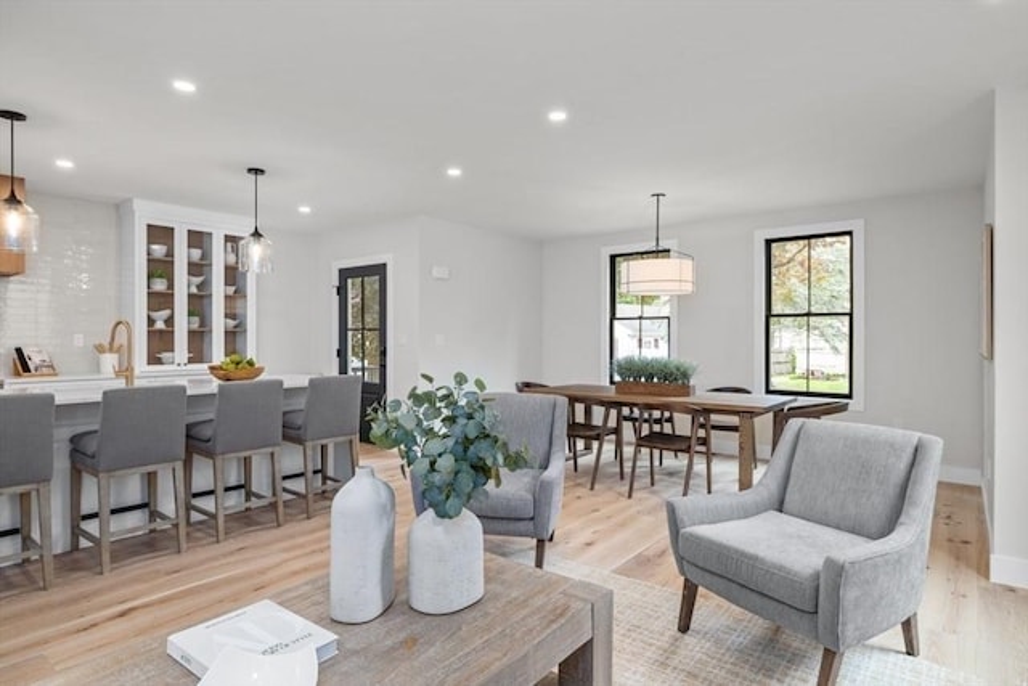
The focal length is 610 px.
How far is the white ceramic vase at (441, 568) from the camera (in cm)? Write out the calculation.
Endpoints: (432, 509), (432, 615)
Real span ≈ 28.2 cm
Span in the image = 615 − 509 = 106 px
Depth = focal length × real span / span in the image = 610 × 28.2 / 106 = 162.3 cm
